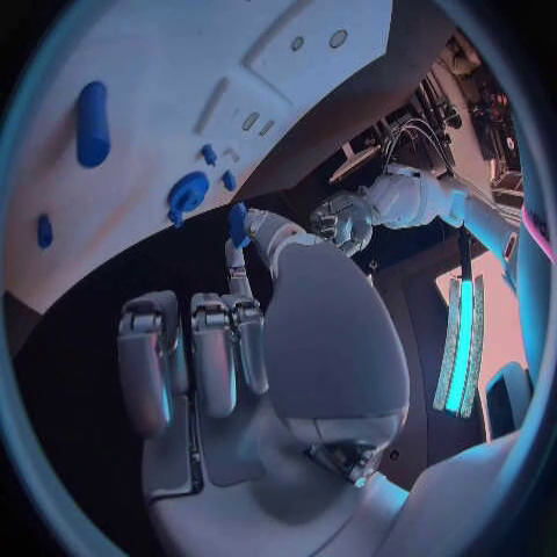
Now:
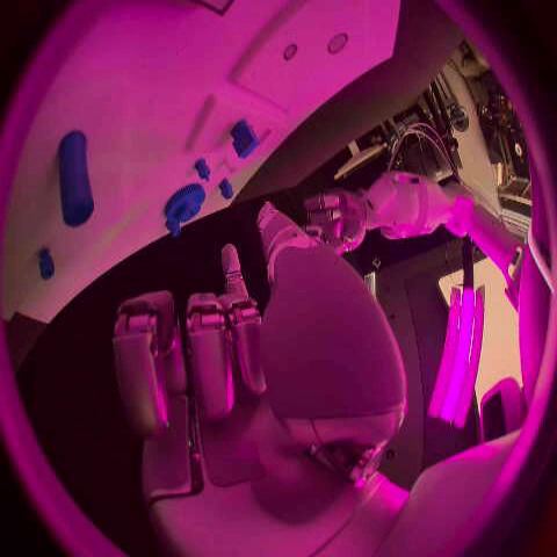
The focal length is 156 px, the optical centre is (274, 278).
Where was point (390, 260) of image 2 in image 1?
[387, 261]
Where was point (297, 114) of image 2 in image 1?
[299, 108]
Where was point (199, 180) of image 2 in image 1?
[204, 168]
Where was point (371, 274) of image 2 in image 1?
[369, 276]
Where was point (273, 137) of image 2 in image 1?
[275, 130]
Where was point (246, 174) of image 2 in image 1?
[248, 168]
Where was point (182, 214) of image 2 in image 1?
[186, 203]
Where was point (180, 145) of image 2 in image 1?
[190, 126]
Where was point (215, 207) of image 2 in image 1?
[217, 201]
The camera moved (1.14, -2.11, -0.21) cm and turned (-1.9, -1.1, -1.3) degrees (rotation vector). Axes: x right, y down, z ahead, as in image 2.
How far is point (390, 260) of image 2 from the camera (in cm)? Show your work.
In image 1: (387, 261)
Lens distortion: too large to triangulate
Depth ≈ 229.0 cm
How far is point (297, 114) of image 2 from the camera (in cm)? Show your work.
In image 1: (299, 108)
Lens distortion: too large to triangulate
Depth ≈ 16.2 cm
